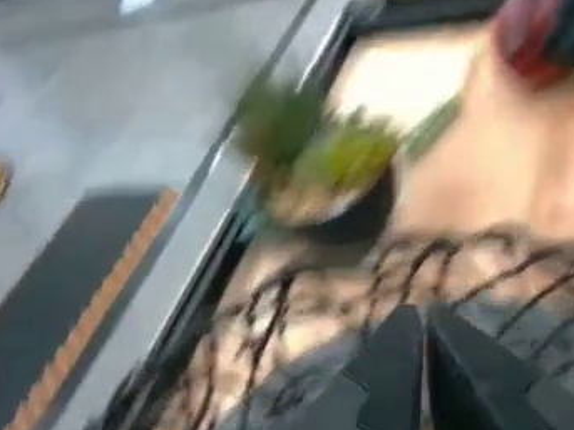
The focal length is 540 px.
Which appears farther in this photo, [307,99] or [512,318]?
[307,99]

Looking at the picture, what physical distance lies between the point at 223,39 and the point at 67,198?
3.823 ft

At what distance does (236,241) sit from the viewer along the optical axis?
0.432 metres

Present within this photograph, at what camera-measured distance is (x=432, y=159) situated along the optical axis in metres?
0.417

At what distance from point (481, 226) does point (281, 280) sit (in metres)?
0.169

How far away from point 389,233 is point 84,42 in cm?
376.2

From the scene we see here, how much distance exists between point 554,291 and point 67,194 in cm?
248.4

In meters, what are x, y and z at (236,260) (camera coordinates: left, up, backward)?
(0.036, -0.035, -0.425)

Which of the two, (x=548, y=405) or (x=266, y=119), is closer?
(x=548, y=405)

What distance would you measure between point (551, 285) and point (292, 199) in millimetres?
188

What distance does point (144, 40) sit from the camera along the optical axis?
337.1 cm

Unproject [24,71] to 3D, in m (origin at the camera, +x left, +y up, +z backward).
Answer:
(1.636, 0.908, -3.760)

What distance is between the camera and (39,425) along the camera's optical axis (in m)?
1.616

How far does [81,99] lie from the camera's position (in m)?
3.123

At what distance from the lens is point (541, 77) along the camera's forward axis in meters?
0.413

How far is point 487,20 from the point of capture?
523 millimetres

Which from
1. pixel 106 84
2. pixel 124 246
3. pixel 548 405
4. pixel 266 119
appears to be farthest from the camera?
pixel 106 84

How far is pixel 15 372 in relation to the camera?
1.773 metres

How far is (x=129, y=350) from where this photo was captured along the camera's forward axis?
5.541 ft

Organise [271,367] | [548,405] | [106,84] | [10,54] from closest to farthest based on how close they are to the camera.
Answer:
[548,405] < [271,367] < [106,84] < [10,54]

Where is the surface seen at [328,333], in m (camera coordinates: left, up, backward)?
(-0.028, -0.077, -0.349)

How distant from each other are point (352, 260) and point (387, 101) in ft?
0.611

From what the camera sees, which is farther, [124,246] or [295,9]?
[295,9]
